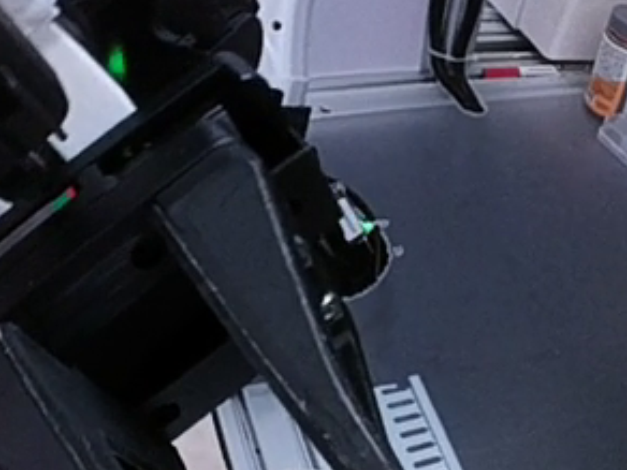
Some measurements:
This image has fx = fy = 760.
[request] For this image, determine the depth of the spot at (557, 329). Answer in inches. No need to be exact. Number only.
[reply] 20
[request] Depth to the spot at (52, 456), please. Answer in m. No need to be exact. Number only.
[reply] 0.12
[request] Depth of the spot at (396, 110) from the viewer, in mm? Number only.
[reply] 682
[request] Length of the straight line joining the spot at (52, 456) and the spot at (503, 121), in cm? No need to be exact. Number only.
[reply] 63
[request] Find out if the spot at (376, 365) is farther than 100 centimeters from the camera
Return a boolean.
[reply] False
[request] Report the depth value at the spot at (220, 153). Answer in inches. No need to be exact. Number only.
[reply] 5
